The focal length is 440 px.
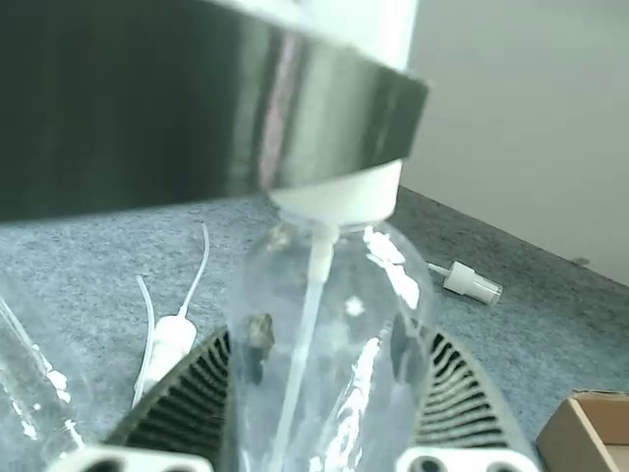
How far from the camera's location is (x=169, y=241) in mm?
335

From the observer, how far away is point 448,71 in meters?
0.43

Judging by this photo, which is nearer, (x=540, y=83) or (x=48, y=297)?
(x=48, y=297)

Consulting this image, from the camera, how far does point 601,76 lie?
1.207ft

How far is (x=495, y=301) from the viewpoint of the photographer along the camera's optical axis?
34.7 centimetres

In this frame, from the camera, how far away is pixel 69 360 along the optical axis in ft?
0.78

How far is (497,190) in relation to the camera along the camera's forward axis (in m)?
0.45

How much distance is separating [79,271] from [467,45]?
37.3 cm

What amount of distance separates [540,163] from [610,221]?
8.2 cm

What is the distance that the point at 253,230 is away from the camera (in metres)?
0.37

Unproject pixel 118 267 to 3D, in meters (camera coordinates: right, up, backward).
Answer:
(-0.141, -0.021, -0.302)

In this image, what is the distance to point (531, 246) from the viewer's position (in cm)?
44.4

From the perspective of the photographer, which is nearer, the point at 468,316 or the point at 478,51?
the point at 468,316

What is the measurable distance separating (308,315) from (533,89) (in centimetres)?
39.2

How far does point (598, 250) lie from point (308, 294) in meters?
0.42

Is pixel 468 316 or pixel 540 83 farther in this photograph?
pixel 540 83

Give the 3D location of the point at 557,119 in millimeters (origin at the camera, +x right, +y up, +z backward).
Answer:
(206, 105, -397)

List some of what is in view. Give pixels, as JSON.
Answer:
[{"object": "blurred dark band", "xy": [198, 118]}]
